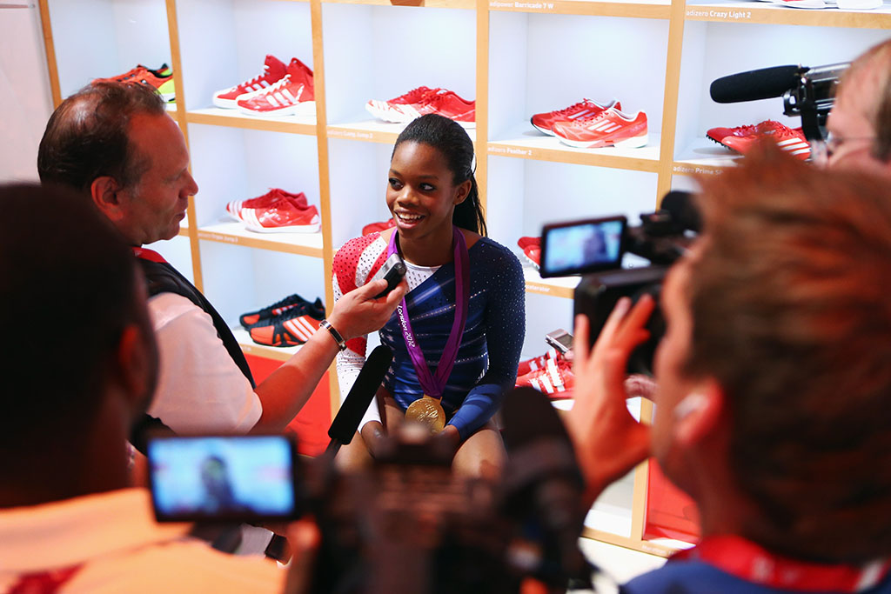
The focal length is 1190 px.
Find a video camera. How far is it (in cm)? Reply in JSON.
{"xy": [608, 257], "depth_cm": 145.8}
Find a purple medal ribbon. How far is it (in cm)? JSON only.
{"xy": [458, 324], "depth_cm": 233.0}
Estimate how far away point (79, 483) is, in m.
1.284
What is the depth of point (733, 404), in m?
1.202
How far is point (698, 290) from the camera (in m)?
1.217
